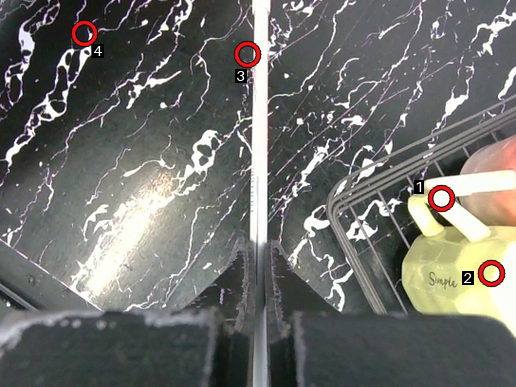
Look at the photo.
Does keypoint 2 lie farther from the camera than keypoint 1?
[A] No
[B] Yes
A

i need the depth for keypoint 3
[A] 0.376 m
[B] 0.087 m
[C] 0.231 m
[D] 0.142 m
A

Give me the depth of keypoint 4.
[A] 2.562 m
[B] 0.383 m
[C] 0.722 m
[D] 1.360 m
B

